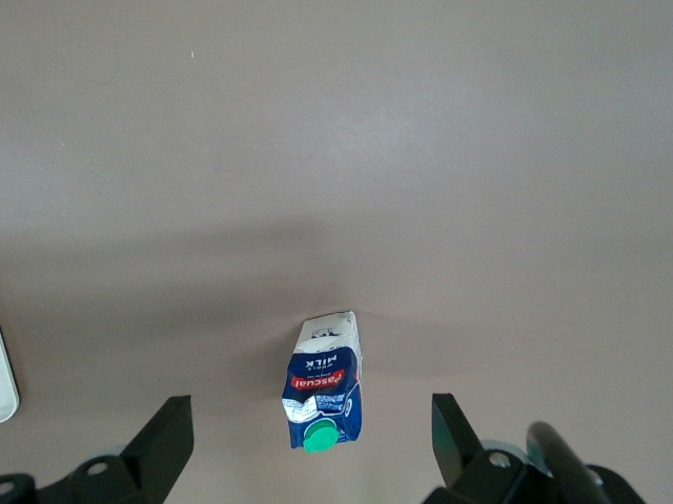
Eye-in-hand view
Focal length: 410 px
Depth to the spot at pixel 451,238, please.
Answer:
I'd estimate 0.566 meters.
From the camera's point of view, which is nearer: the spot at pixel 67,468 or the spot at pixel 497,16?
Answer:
I'd say the spot at pixel 497,16.
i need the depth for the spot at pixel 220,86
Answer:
0.520 meters, roughly.
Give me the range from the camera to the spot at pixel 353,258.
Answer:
About 0.568 meters from the camera.
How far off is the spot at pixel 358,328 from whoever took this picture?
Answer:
About 0.586 meters from the camera.
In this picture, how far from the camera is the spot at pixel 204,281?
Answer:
Estimated at 0.568 meters.
